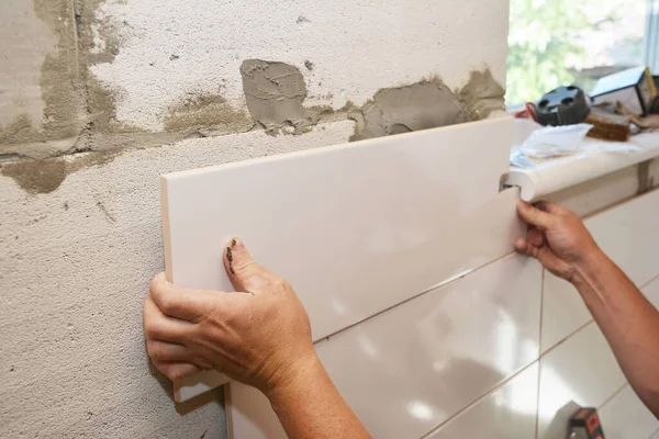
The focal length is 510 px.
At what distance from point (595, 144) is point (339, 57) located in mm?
741

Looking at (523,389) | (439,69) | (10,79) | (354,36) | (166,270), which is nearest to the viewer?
(10,79)

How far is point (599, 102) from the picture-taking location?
1463 millimetres

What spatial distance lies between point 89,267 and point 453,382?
65 centimetres

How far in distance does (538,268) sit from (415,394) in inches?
15.5

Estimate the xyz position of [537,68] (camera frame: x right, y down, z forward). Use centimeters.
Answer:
(64, -46, 156)

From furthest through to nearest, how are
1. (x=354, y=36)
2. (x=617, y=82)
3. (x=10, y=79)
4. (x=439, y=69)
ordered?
(x=617, y=82)
(x=439, y=69)
(x=354, y=36)
(x=10, y=79)

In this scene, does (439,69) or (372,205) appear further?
(439,69)

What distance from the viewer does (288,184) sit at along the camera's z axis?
1.98ft

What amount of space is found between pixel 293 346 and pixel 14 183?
32cm

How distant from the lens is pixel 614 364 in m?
1.32

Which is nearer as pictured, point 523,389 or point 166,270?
point 166,270

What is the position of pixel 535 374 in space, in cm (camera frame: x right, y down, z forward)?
(44, 33, 109)

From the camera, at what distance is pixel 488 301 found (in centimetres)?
93

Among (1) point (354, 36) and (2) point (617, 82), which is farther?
(2) point (617, 82)

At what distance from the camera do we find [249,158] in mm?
634

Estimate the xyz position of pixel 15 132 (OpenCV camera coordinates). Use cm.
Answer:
(-29, -8, 46)

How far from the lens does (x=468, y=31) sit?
856 millimetres

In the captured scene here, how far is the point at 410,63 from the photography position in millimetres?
784

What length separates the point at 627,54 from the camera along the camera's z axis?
6.11 feet

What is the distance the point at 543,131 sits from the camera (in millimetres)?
1129

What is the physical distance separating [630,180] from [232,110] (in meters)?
1.12

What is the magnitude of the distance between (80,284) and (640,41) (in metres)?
2.12
